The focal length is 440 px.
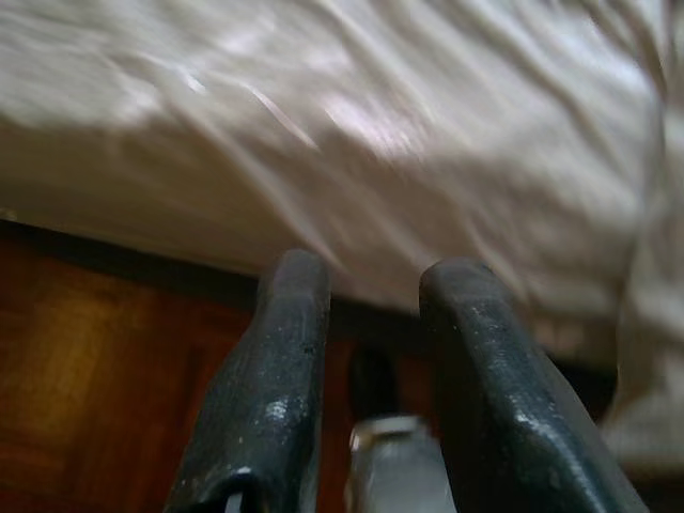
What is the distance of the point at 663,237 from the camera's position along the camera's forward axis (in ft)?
0.826

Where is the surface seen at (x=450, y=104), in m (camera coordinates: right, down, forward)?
(0.065, -0.094, 0.264)

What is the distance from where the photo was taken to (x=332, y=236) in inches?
11.06

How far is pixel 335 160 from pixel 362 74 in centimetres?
5.8

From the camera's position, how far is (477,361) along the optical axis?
6.4 cm

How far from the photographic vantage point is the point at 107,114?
261 millimetres

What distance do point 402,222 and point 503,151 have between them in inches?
2.96

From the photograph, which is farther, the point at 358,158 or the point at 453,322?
the point at 358,158

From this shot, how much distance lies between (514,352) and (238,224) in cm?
24.9

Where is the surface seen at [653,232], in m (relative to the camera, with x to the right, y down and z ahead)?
(0.187, -0.015, 0.258)

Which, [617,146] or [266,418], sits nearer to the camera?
[266,418]

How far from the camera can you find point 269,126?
0.850 feet

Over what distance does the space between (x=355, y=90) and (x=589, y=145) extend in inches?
5.87

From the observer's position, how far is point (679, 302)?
0.785 feet

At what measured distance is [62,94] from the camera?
263 millimetres

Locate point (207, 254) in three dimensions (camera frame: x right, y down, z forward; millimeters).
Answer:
(-107, -1, 336)

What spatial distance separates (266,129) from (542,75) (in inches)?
6.99

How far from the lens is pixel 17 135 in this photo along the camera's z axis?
0.874ft

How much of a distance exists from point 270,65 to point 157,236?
0.509ft

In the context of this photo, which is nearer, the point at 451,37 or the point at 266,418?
the point at 266,418

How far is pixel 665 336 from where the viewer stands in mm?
251
